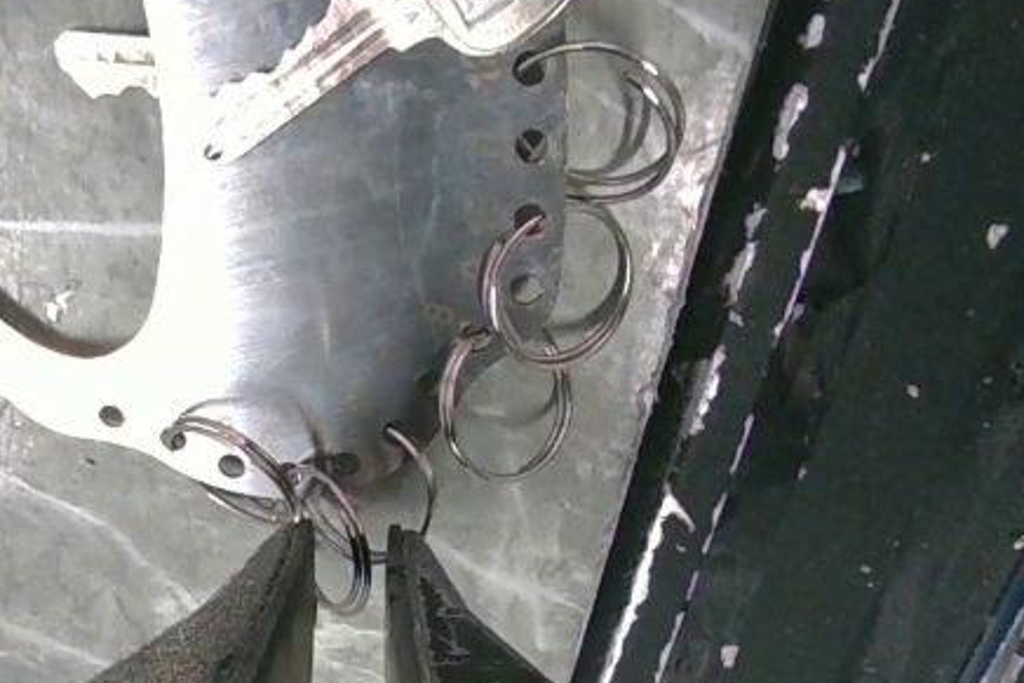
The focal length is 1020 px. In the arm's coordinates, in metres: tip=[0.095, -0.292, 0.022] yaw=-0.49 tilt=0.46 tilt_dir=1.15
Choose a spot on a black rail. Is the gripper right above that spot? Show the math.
Black rail: pixel (926, 325)
Going straight down, the gripper lands at: (353, 525)
Gap right in the image ≈ 0.081 m
Gap up in the image ≈ 0.032 m
Image right, in the arm's axes = (cos(yaw), sin(yaw)) = (cos(-0.49), sin(-0.49)) = (0.882, -0.471)
Image up, in the arm's axes = (-sin(yaw), cos(yaw)) = (0.471, 0.882)
Move = gap right × image right + gap up × image up = 0.081 × (0.882, -0.471) + 0.032 × (0.471, 0.882) = (0.087, -0.010) m
Goal = tip + move = (0.095, -0.292) + (0.087, -0.010) = (0.182, -0.302) m
Length of the move = √(0.087² + (-0.010)²) = 0.088 m
Lined up (within 0.02 m)? 0.088 ≥ 0.02, so no
